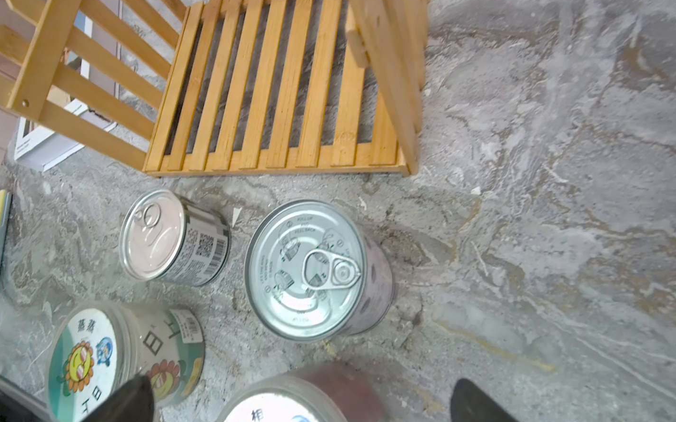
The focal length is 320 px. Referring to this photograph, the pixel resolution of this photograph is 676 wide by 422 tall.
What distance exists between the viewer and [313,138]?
268mm

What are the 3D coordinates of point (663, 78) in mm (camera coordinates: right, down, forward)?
(197, -76, 222)

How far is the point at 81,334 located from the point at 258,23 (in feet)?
1.03

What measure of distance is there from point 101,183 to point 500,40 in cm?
46.6

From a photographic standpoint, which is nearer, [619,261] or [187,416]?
[619,261]

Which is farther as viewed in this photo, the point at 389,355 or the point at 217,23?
the point at 217,23

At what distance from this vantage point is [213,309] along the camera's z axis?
288 millimetres

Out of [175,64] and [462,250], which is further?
[175,64]

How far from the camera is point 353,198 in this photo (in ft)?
0.88

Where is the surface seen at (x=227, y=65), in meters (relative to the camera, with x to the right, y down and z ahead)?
(-0.121, -0.146, 0.333)

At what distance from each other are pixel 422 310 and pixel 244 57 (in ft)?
0.92

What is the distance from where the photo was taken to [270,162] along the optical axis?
27.9 cm

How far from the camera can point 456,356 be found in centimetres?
21.7

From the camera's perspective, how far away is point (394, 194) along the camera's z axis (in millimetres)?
258

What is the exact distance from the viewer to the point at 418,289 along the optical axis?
0.770ft

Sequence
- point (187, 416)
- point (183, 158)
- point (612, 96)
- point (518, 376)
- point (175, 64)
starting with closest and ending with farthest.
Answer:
point (518, 376), point (612, 96), point (187, 416), point (183, 158), point (175, 64)

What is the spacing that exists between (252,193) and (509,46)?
0.24 meters

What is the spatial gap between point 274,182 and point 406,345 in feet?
0.56

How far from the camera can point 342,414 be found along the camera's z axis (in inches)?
6.29

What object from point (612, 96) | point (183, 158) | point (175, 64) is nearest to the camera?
point (612, 96)

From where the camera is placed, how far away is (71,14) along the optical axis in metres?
0.26

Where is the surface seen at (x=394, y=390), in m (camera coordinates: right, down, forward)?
(0.037, 0.115, 0.223)

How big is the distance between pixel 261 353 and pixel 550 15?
0.33m
